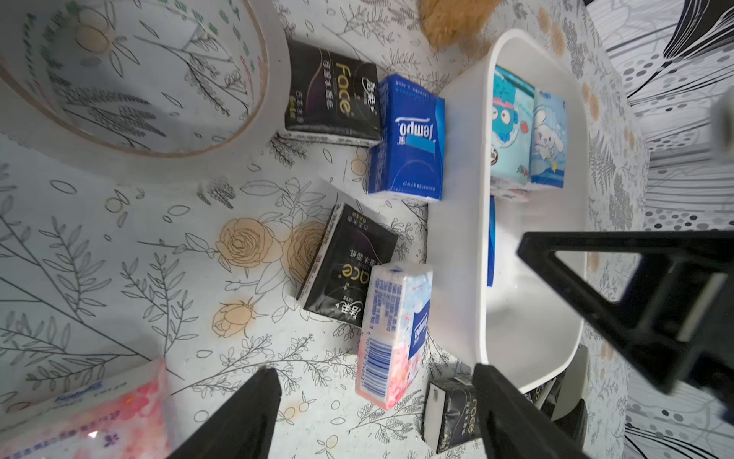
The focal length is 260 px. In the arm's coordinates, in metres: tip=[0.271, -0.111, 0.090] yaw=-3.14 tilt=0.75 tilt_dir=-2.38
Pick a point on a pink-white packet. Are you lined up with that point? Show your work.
Pink-white packet: pixel (105, 419)
Going straight down, the gripper lands at: (298, 318)
Error right in the image ≈ -0.082 m
Error up in the image ≈ -0.014 m
Image right, in the arm's axes = (cos(yaw), sin(yaw)) = (cos(-3.14), sin(-3.14)) = (-1.000, -0.002)
Image up, in the arm's axes = (-sin(yaw), cos(yaw)) = (0.002, -1.000)
Move = error right × image right + error up × image up = -0.082 × (-1.000, -0.002) + (-0.014) × (0.002, -1.000) = (0.082, 0.014) m
Goal = tip + move = (0.271, -0.111) + (0.082, 0.014) = (0.353, -0.097) m
Distance to move = √(0.082² + 0.014²) = 0.083 m
Lined up (within 0.02 m)? 0.083 ≥ 0.02, so no
